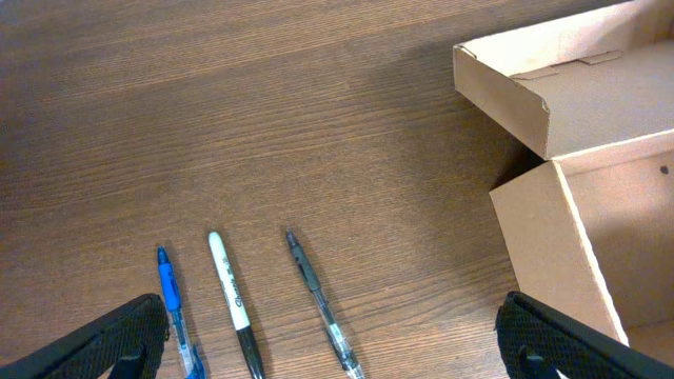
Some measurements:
> What is the distance between the surface at (85, 25) and the surface at (481, 80), measured point to point?
a. 74.9 inches b. 16.1 inches c. 34.7 inches
b
> Could you tell me how far apart the surface at (281, 140) and the surface at (380, 243) really are?
a. 5.2 inches b. 3.5 inches
a
> What distance is the surface at (85, 25) from the camera at?
a. 6.8 inches b. 14.4 inches
b
> what depth is the surface at (481, 80) at
a. 19.8 inches b. 10.0 inches
b
> Depth order question: does the surface at (476, 84) come after the surface at (281, 140) going away from the camera?
a. No b. Yes
a
> How far into the scene is the surface at (443, 350), counting from the camera?
a. 7.8 inches b. 11.0 inches
b
> I want to know how far the surface at (595, 199) is from the camera.
a. 7.1 inches b. 11.5 inches
b
